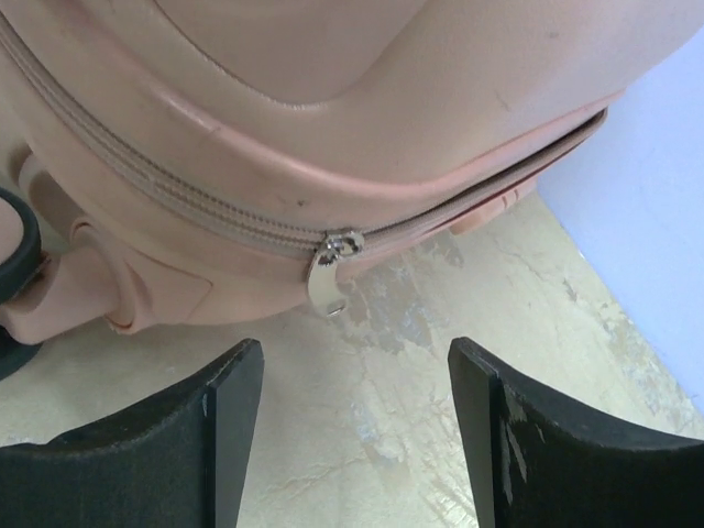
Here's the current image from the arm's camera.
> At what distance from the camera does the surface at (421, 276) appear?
From the viewpoint of this photo, the surface at (421, 276) is 33.5 cm away.
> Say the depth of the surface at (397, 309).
In this image, the depth of the surface at (397, 309) is roughly 30.8 cm.
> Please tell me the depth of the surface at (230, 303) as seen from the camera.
Measured from the camera, the surface at (230, 303) is 16.6 cm away.
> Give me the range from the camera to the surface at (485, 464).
Along the camera's viewing axis, the surface at (485, 464) is 10.6 cm out.
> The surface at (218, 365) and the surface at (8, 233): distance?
The distance of the surface at (218, 365) from the surface at (8, 233) is about 8.8 cm.
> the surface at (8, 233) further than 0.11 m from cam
Yes
